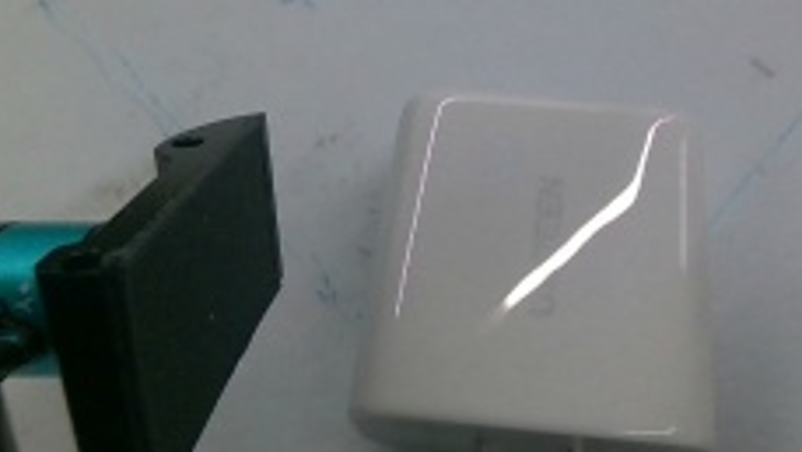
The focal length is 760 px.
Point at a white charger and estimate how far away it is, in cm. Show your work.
Position in the image: (537, 348)
Endpoints: (372, 331), (705, 331)
Apparent span = 705 - 372 = 333 px
Actual span ≈ 4.3 cm
Distance = focal length * actual span / apparent span = 760 * 4.3 / 333 = 9.8 cm
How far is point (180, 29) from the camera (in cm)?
15.3
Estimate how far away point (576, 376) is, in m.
0.094
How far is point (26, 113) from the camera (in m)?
0.142
